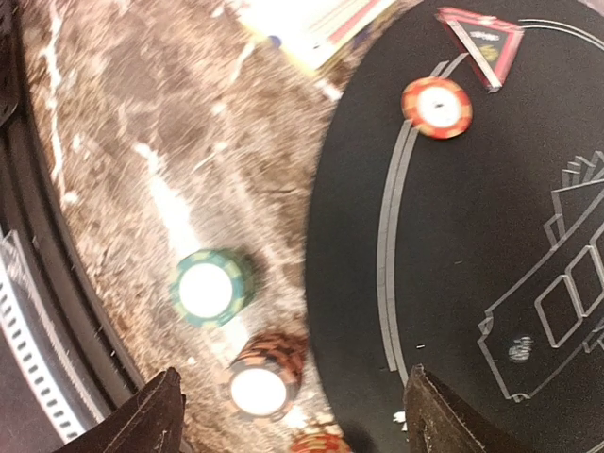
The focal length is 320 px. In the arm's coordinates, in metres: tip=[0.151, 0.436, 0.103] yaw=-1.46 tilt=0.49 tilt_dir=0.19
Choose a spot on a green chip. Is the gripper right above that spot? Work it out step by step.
Green chip: pixel (212, 280)
Where the gripper would land: (301, 322)
Error right in the picture ~ -0.043 m
Error up in the picture ~ 0.028 m
Picture right, in the arm's axes = (cos(yaw), sin(yaw)) = (cos(-1.46), sin(-1.46)) = (0.111, -0.994)
Picture up, in the arm's axes = (-sin(yaw), cos(yaw)) = (0.994, 0.111)
Move = error right * picture right + error up * picture up = -0.043 * (0.111, -0.994) + 0.028 * (0.994, 0.111) = (0.023, 0.046) m
Goal = tip + move = (0.151, 0.436) + (0.023, 0.046) = (0.174, 0.482) m
Length of the move = sqrt(0.023**2 + 0.046**2) = 0.051 m
Lined up (within 0.02 m)? 0.051 >= 0.02, so no
